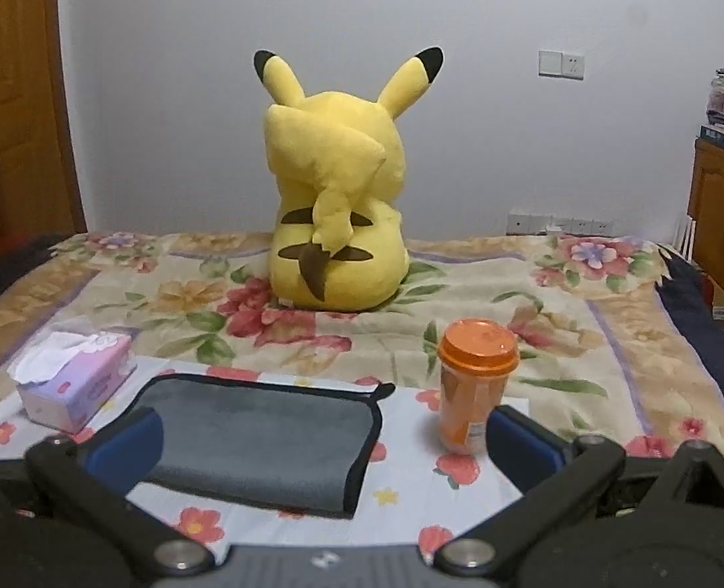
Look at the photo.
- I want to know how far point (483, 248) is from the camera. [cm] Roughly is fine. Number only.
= 103
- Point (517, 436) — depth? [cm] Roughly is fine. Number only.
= 12
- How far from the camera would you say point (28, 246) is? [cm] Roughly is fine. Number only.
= 97
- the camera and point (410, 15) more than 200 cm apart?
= no
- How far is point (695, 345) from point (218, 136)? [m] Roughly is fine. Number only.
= 1.69
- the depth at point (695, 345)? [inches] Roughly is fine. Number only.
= 28
